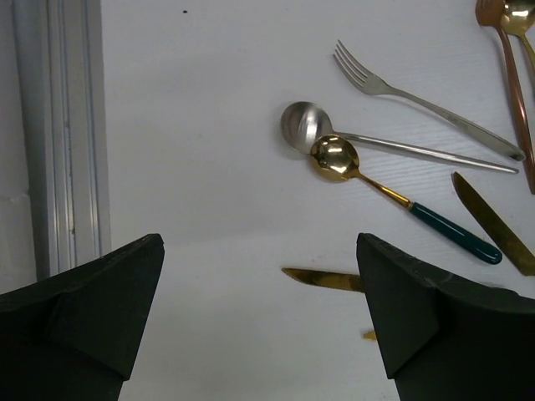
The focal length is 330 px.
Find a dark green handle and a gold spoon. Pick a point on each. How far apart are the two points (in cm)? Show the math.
Dark green handle: pixel (489, 254), depth ≈ 27.4 cm
Gold spoon: pixel (335, 160), depth ≈ 28.5 cm
Gap in the image plane ≈ 15.2 cm
Depth gap = 28.5 - 27.4 = 1.1 cm
Straight-line distance = sqrt(gap in the image plane^2 + depth gap^2) = sqrt(15.2^2 + 1.1^2) = 15.2 cm
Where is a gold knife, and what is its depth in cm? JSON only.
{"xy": [489, 220], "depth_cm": 28.1}
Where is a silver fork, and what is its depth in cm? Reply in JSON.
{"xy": [359, 75], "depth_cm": 30.9}
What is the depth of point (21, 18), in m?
0.453
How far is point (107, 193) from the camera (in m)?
0.343
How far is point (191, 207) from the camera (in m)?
0.319
